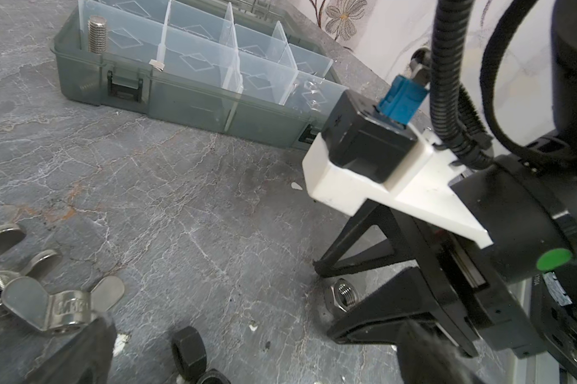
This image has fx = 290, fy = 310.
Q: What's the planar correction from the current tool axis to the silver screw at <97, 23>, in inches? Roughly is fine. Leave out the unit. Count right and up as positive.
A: -5, 3
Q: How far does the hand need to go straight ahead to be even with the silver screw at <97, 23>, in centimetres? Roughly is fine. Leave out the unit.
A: 20
